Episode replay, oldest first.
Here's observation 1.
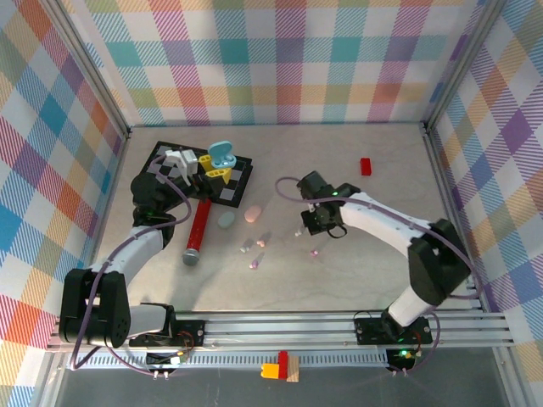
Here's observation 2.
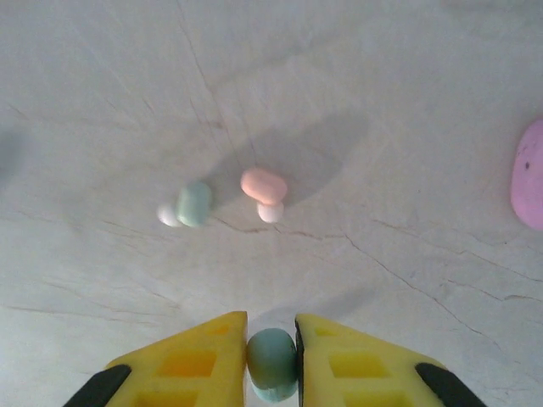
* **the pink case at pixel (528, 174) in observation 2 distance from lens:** 14.9cm
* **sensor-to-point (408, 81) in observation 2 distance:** 15.7cm
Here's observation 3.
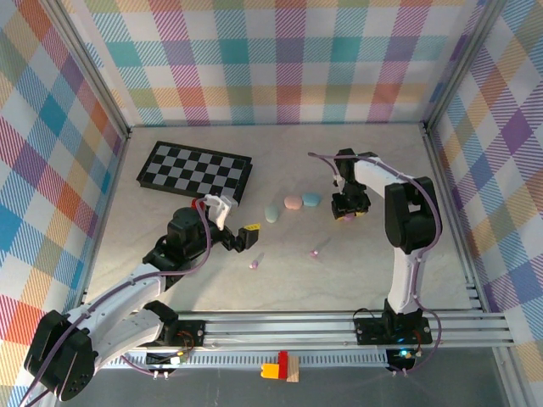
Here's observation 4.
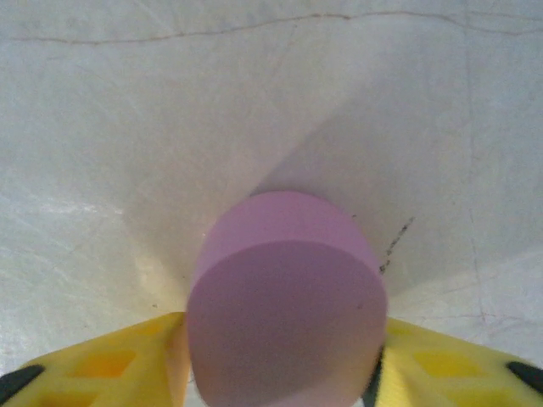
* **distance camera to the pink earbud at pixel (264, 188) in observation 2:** 15.1cm
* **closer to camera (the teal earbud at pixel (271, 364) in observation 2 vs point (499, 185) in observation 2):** the teal earbud at pixel (271, 364) in observation 2
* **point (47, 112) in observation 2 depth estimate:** 15.9cm
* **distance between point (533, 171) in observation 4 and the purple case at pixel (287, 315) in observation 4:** 6.7cm
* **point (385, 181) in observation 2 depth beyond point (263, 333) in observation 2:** 7.3cm
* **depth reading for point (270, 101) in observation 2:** 15.8cm
